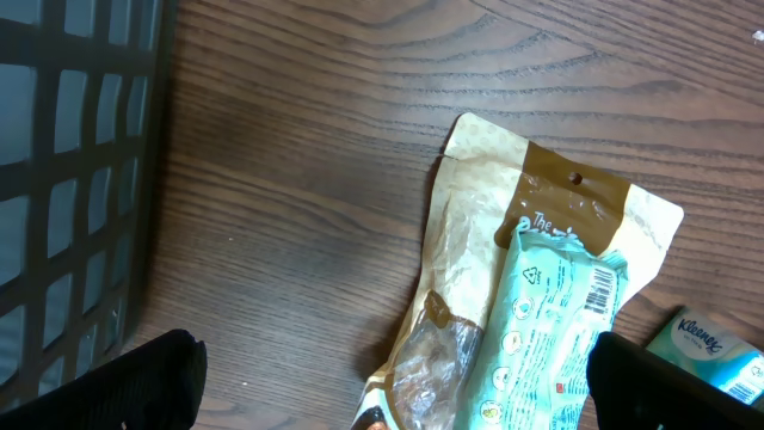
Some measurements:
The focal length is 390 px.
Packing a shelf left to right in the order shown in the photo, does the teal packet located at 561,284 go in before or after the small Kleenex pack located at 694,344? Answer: before
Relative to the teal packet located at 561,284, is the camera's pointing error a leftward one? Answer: yes
